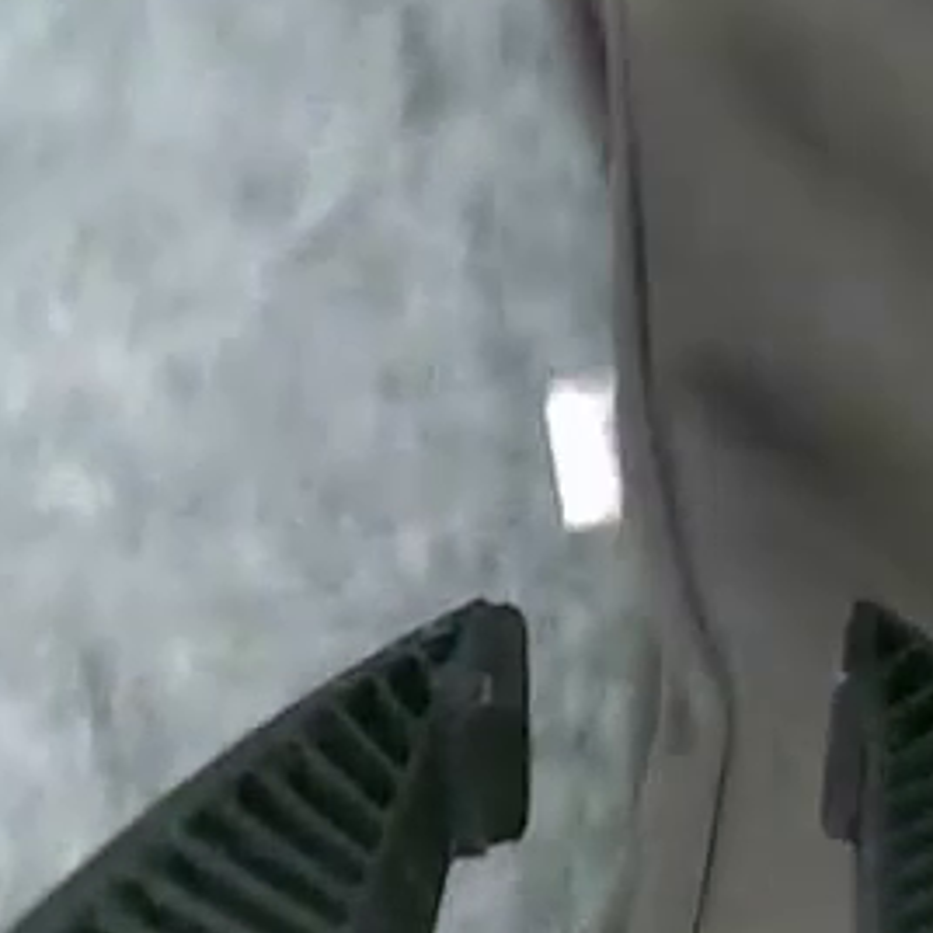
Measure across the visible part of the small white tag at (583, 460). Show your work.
Real span ≈ 1.8 cm
Edges: (577, 376), (588, 529)
Apparent span = √((588 - 577)² + (529 - 376)²) = 153 px
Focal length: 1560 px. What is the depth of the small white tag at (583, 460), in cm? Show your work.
Depth = focal length · real span / apparent span = 1560 · 1.8 / 153 = 18.4 cm
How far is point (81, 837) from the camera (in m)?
0.18
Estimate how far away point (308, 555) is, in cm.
17.9
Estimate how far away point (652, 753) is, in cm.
18.4
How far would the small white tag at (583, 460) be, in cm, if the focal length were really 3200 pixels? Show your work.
Depth = focal length · real span / apparent span = 3200 · 1.8 / 153 = 37.6 cm
